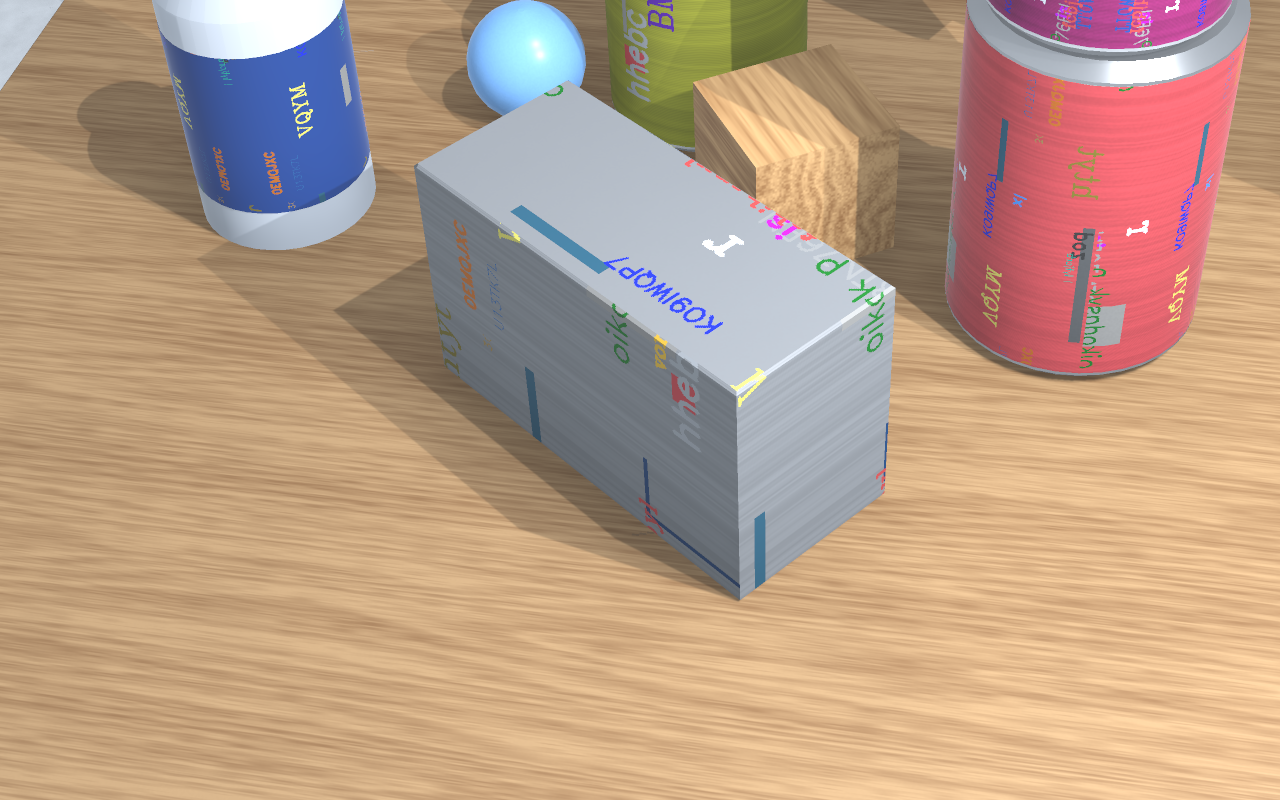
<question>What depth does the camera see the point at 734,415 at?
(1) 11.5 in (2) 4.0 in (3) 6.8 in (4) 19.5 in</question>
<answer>4</answer>
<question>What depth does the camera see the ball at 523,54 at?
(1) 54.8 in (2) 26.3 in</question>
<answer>2</answer>
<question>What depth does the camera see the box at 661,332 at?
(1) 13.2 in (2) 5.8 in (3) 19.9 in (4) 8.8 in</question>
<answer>3</answer>
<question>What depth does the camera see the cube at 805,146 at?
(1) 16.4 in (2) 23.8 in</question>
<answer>2</answer>
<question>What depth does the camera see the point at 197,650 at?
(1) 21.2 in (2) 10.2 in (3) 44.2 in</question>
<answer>1</answer>
